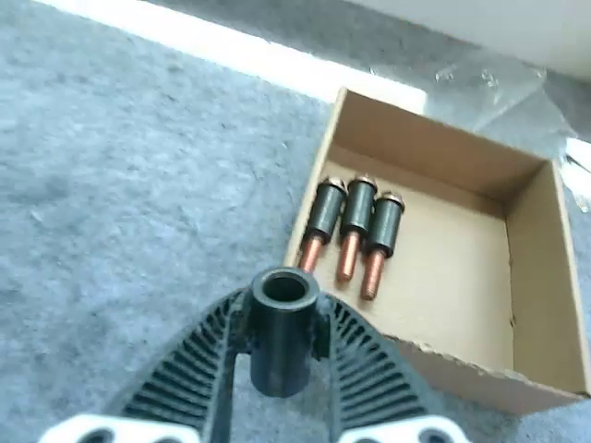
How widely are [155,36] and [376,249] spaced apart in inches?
9.56

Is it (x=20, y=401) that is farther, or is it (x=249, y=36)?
(x=249, y=36)

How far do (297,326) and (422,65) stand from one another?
0.350m

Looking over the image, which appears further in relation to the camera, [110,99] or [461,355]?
[110,99]

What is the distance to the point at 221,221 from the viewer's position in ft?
0.829

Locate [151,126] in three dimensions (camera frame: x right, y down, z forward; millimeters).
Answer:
(-104, -64, 281)

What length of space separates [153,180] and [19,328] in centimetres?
10.6

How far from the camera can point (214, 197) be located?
261 millimetres

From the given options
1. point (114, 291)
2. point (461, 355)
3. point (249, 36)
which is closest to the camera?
point (114, 291)

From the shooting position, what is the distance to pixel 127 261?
0.227 m

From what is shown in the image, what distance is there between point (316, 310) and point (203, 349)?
32mm

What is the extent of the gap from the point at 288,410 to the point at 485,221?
0.189 meters

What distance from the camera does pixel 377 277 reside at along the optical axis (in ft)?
0.795

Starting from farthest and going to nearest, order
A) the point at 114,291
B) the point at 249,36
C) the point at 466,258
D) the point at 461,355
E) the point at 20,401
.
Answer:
the point at 249,36, the point at 466,258, the point at 461,355, the point at 114,291, the point at 20,401

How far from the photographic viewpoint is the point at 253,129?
0.300 m

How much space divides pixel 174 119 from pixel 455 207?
20.8 centimetres

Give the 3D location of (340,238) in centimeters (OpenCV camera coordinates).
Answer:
(2.1, 1.1, 26.3)

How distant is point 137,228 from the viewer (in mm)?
239

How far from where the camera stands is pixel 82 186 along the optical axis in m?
0.245

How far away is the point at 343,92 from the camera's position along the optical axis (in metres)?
0.261

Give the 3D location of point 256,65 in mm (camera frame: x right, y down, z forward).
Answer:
(-41, -128, 339)

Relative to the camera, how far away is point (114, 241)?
0.231m

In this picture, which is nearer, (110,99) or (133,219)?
(133,219)
